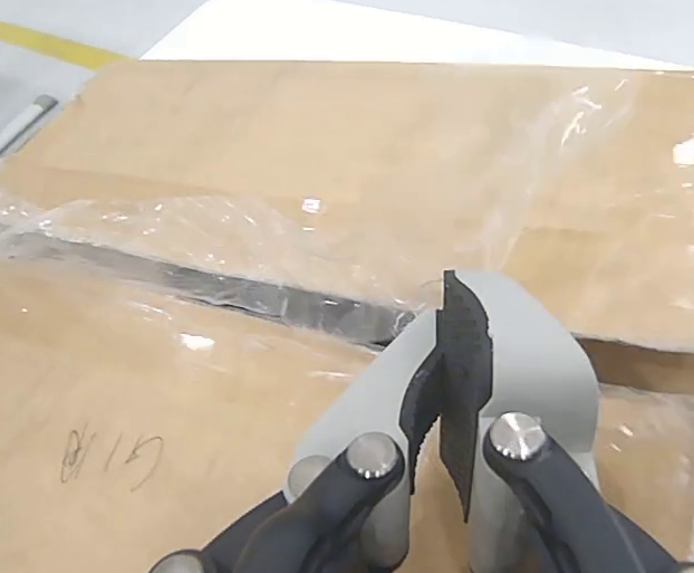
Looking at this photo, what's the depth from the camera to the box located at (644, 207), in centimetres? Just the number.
14.2

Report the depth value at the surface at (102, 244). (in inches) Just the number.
8.7

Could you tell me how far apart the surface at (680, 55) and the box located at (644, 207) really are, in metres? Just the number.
1.410

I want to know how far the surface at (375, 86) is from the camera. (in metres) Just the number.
0.224

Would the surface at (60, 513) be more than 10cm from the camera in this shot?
Yep

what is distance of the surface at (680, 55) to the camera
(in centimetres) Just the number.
121.5

